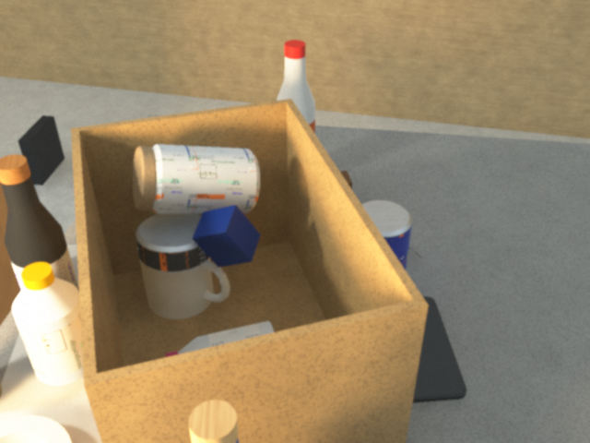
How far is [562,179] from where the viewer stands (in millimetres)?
1044

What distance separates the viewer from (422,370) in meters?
0.72

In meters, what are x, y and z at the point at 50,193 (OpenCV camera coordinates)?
(-0.963, -0.111, 2.556)

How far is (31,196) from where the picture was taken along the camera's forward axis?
2.206ft

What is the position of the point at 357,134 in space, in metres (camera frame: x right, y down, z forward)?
(0.114, -0.159, 1.168)

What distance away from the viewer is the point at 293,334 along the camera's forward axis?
1.569 feet

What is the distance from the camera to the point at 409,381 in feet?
1.82

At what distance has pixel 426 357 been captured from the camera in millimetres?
733

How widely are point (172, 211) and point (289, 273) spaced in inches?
8.31

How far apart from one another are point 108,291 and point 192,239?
0.11 m

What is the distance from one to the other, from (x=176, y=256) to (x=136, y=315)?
0.14 meters

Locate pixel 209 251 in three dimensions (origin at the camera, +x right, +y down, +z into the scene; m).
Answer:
(-0.094, 0.033, 0.710)

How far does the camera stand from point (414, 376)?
1.809 feet

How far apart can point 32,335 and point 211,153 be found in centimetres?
26.6

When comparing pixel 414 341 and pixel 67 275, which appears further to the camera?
pixel 67 275

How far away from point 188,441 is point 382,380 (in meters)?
0.17

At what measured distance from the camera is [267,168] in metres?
0.83

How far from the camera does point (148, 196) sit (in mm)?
683

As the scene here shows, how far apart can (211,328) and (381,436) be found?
27.1 cm
